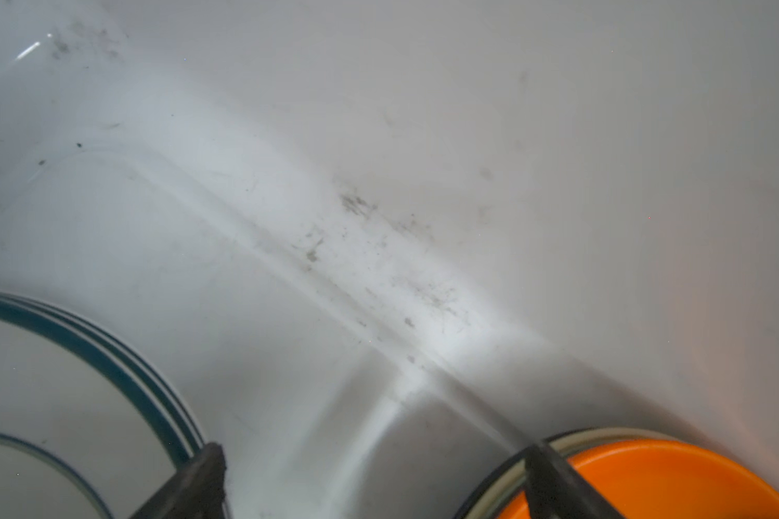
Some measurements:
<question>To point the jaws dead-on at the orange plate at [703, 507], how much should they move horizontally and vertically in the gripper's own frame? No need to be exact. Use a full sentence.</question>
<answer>The gripper should go 120 mm to the right and 44 mm down.</answer>
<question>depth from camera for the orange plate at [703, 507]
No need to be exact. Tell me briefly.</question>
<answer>The depth of the orange plate is 127 mm.</answer>
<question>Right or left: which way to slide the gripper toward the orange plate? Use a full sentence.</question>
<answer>Relative to my fingers, the orange plate is on my right.</answer>
